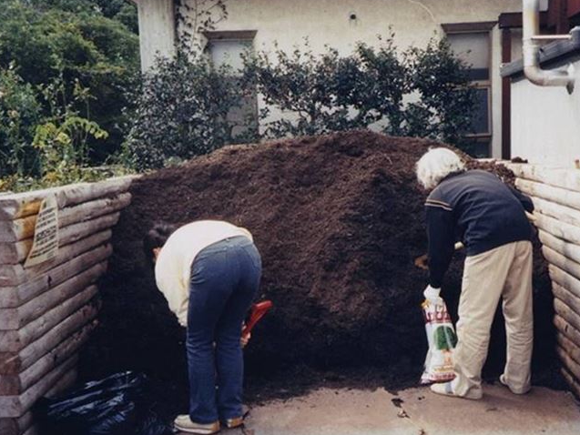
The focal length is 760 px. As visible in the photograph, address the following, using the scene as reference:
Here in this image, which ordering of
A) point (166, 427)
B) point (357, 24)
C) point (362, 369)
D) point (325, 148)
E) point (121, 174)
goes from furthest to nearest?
point (357, 24) → point (121, 174) → point (325, 148) → point (362, 369) → point (166, 427)

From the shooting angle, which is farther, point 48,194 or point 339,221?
point 339,221

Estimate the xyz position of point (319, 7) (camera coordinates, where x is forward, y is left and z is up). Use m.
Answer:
(9.79, -0.38, 2.72)

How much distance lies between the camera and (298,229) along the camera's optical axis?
5.99 m

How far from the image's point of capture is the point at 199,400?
425 centimetres

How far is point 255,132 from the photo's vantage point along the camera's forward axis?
9419mm

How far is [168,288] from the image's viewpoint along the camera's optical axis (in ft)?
13.8

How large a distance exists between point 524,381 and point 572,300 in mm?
603

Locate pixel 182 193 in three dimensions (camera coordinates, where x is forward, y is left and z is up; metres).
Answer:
(6.45, 0.92, 0.21)

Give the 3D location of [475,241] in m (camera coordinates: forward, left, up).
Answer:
(4.61, -1.13, -0.15)

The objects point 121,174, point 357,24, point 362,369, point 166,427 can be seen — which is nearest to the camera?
point 166,427

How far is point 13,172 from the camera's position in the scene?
23.8 ft

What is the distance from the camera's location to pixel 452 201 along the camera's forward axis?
4.68m

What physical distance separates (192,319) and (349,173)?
2538 mm

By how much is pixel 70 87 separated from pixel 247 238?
8457 mm

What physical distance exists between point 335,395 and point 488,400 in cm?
96

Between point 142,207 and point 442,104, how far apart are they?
14.7 feet

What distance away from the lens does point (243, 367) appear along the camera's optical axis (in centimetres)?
485

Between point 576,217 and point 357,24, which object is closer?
point 576,217

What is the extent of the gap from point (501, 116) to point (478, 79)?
2.00 feet

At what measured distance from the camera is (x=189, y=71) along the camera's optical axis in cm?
930

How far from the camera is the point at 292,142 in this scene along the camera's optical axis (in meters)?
6.79

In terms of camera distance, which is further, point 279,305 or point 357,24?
point 357,24
